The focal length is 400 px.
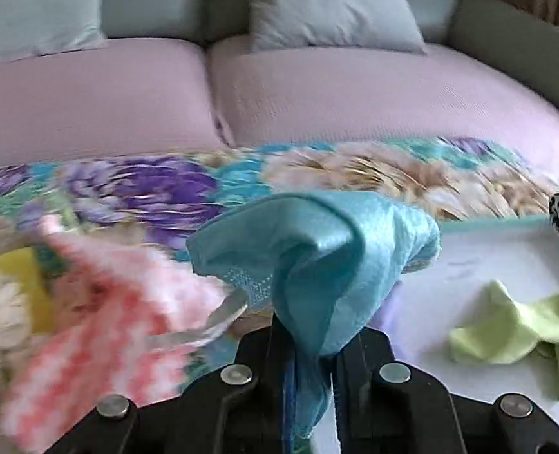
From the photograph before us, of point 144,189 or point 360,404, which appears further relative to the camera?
point 144,189

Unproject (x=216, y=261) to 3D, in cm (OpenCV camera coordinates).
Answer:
(-1.6, 0.9, 9.7)

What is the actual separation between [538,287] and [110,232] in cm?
38.7

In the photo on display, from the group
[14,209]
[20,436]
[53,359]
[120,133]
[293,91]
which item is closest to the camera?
[20,436]

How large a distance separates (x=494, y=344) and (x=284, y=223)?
0.755ft

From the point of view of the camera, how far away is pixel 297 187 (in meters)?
0.400

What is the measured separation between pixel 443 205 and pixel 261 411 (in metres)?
0.367

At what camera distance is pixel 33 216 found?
0.334 meters

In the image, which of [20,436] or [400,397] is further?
[20,436]

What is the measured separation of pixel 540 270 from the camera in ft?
1.032

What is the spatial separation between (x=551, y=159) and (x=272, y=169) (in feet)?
1.952

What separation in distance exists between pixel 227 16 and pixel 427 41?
590mm

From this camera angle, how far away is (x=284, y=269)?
0.285 feet

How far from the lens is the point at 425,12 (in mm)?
972

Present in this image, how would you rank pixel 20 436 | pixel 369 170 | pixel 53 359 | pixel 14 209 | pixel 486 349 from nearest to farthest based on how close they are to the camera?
1. pixel 20 436
2. pixel 53 359
3. pixel 486 349
4. pixel 14 209
5. pixel 369 170

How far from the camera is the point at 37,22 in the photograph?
0.640 metres

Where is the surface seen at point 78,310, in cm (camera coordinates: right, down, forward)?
(-12.3, 5.2, 21.6)

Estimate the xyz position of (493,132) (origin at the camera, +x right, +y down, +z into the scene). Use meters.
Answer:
(0.361, -0.156, 0.585)

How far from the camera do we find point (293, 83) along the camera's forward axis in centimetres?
62.1

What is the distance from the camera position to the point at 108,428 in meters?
0.064

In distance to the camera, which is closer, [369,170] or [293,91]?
[369,170]

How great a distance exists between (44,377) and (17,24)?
0.815 m

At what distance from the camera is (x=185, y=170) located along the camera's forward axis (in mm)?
408
